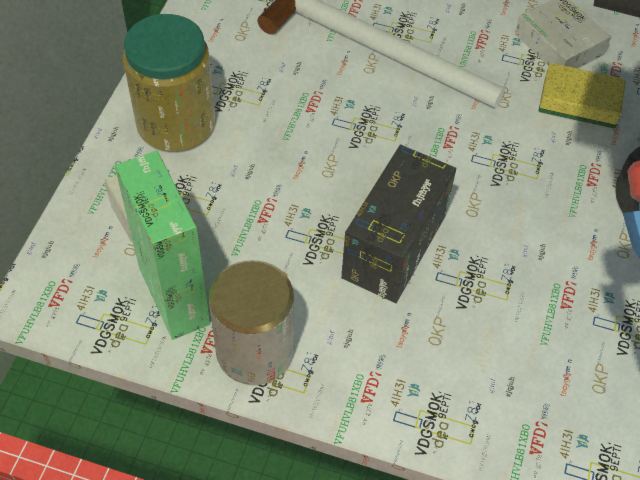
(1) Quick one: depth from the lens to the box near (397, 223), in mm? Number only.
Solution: 934
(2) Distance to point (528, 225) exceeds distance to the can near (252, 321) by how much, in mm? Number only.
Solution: 197
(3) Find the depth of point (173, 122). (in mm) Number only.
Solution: 1035
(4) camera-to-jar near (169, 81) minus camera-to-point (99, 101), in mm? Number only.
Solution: -956
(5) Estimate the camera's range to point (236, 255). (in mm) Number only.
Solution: 1010
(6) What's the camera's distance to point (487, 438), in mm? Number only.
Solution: 907
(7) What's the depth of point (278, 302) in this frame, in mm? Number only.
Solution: 854
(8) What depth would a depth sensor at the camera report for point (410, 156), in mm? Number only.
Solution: 978
